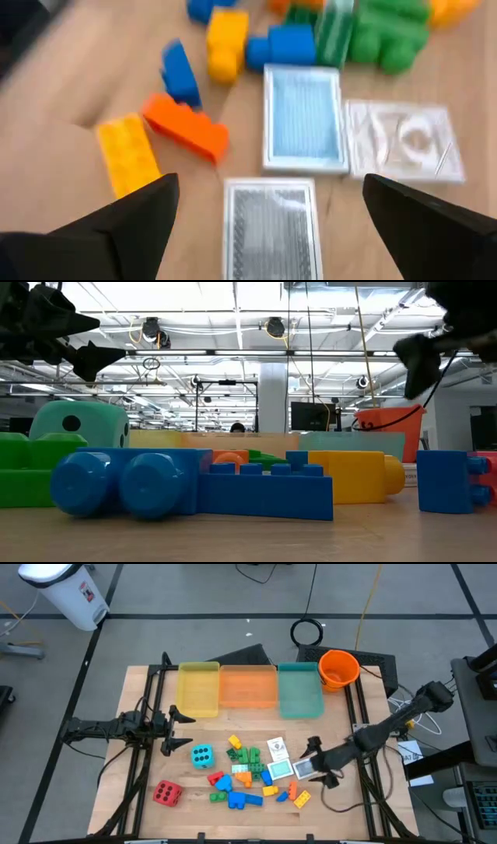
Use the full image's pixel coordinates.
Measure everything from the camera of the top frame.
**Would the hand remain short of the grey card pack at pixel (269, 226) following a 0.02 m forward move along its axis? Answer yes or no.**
Yes.

